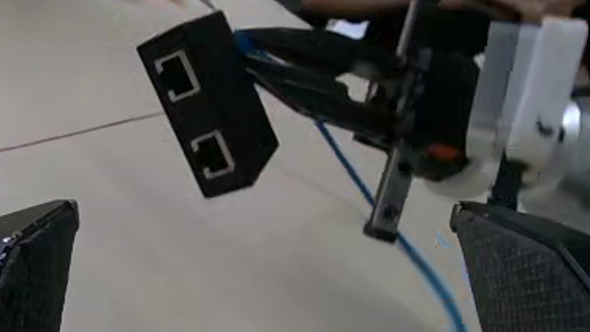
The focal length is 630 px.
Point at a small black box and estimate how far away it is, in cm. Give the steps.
Location: (196, 70)
Opposite edges: (178, 28), (250, 186)
Size in pixels = √((250 − 178)² + (186 − 28)²) = 174 px
Actual size ≈ 6.8 cm
Distance = focal length × actual size / size in pixels = 630 × 6.8 / 174 = 24.6 cm
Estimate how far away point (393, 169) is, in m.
0.271
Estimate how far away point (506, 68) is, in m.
0.241
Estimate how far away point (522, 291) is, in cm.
8.0
